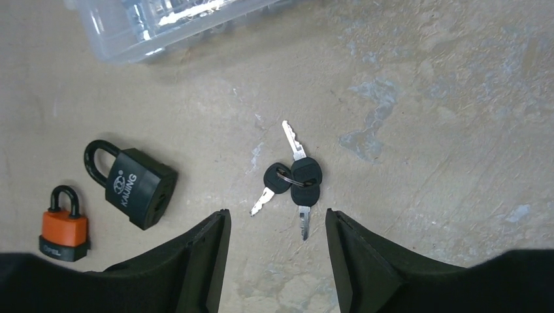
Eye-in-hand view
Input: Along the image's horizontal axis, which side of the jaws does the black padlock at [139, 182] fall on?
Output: left
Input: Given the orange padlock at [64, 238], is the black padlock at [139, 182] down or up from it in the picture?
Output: up
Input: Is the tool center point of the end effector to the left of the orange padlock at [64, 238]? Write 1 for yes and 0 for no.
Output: 0
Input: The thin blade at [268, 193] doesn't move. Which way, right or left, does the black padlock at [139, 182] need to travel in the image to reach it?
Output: right
